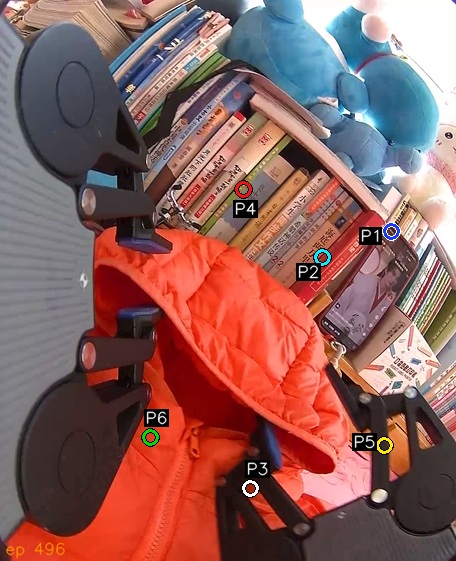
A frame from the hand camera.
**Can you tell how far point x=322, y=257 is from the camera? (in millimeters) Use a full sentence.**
The range from the camera to point x=322, y=257 is 282 millimetres.

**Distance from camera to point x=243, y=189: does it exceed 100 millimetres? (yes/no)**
yes

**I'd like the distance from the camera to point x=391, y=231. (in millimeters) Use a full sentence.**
Point x=391, y=231 is at a depth of 288 millimetres.

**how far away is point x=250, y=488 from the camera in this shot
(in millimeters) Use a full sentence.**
Point x=250, y=488 has a depth from the camera of 121 millimetres.

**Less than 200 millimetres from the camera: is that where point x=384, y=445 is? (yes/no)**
yes

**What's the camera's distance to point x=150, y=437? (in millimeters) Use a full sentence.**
Point x=150, y=437 sits 111 millimetres from the camera.

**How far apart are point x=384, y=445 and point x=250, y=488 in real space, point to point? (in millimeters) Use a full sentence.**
The distance separating point x=384, y=445 and point x=250, y=488 is roughly 82 millimetres.

